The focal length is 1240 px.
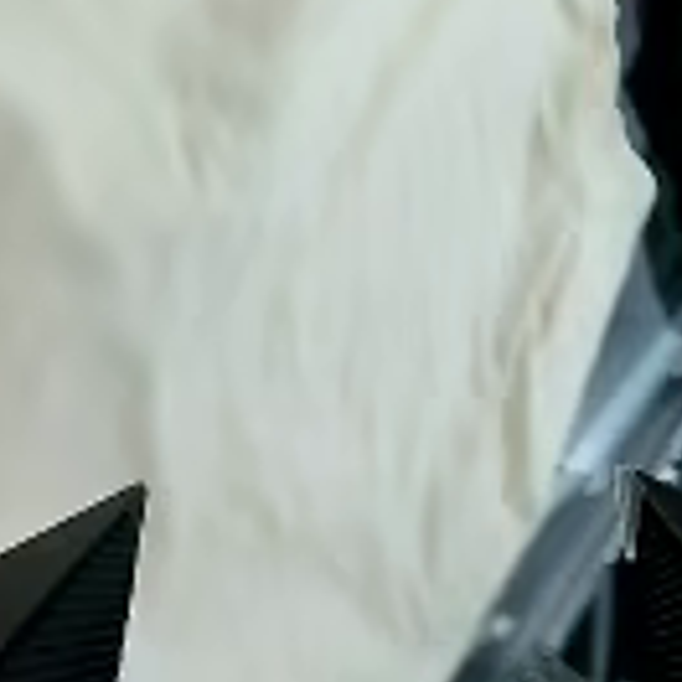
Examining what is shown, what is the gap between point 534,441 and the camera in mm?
648

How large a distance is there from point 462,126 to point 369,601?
200 mm

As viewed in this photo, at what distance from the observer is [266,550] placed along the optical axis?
0.435 meters

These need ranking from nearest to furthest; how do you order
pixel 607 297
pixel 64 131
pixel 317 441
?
1. pixel 64 131
2. pixel 317 441
3. pixel 607 297

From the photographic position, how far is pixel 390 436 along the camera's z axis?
502 millimetres

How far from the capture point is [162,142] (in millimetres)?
344

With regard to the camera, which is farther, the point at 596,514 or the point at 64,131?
the point at 596,514

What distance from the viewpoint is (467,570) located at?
612 millimetres

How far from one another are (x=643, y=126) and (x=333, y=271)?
0.429 meters

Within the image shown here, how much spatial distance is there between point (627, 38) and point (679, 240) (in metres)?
0.178

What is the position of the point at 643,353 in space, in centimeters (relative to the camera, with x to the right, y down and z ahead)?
(20.3, 0.9, 83.0)

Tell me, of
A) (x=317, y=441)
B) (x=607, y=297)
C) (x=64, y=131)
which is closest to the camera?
(x=64, y=131)

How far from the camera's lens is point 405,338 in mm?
496

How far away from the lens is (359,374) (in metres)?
0.469

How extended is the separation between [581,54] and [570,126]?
35mm

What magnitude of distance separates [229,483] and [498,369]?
0.711 ft

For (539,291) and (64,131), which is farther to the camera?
(539,291)

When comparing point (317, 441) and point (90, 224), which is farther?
point (317, 441)

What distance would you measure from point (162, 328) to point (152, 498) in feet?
0.171

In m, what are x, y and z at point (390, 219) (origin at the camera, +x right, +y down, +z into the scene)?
(0.018, -0.046, 0.465)

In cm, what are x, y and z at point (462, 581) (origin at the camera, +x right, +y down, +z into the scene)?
(6.0, 11.8, 60.8)

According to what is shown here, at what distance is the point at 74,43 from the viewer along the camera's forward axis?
308 mm

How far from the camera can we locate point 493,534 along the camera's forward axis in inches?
24.79
